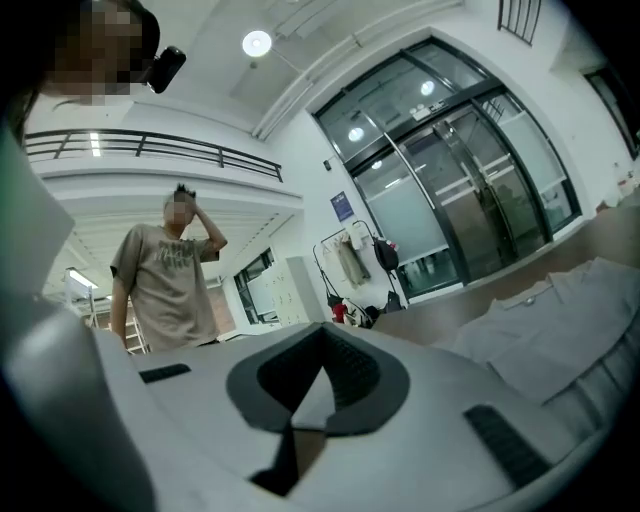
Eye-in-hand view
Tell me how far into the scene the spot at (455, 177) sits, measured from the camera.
165 cm
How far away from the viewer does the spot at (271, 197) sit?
236 cm
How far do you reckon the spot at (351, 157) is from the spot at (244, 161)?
199 cm
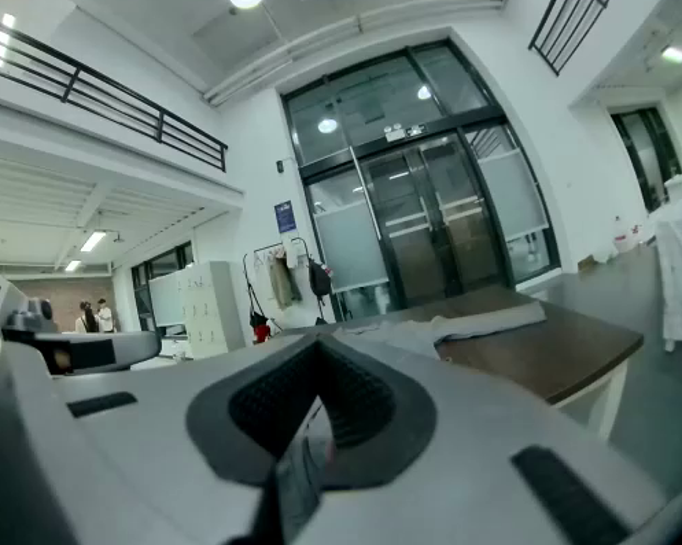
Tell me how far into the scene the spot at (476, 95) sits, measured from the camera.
236 cm
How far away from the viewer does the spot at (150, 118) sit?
155 cm
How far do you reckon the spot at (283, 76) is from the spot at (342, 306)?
424 cm
